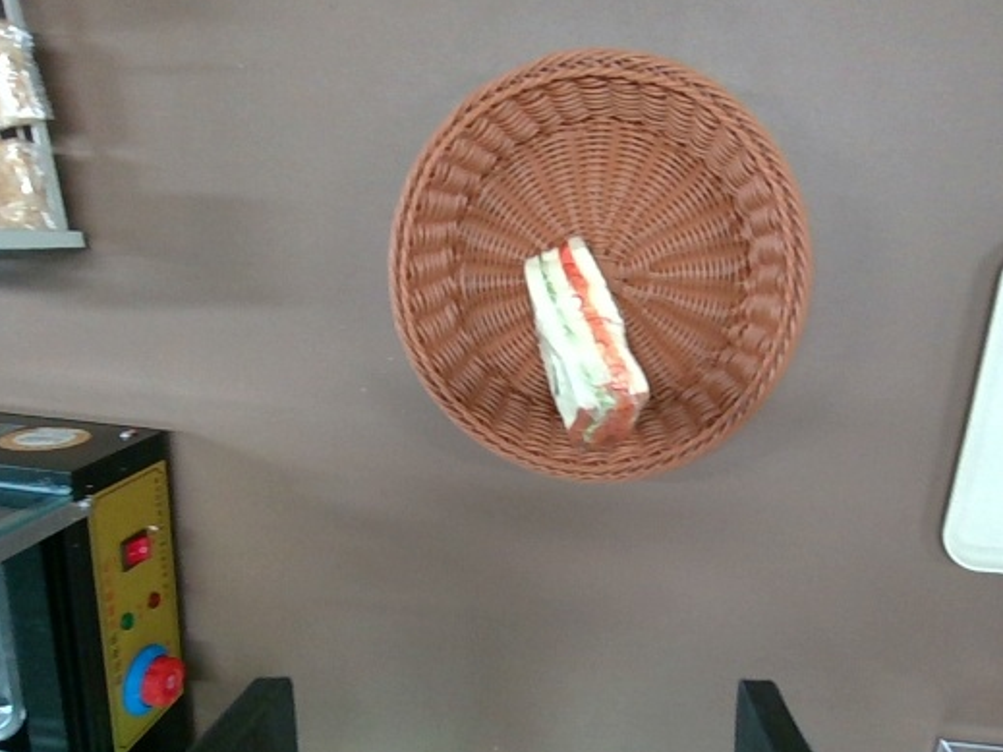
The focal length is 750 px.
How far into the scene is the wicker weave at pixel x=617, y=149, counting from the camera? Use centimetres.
~53.7 centimetres

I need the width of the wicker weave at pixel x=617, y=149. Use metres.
~0.291 metres

